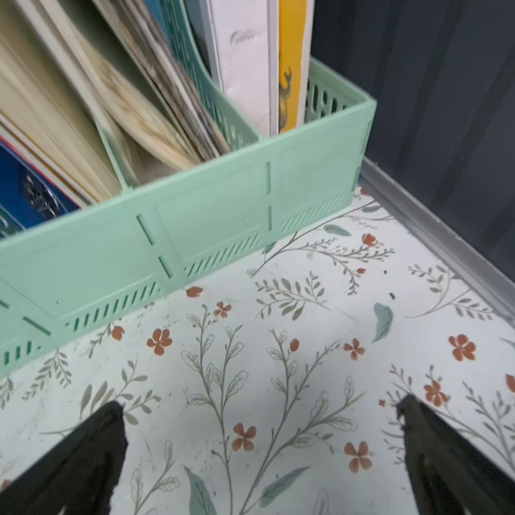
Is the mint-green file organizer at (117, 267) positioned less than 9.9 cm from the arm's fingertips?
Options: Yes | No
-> No
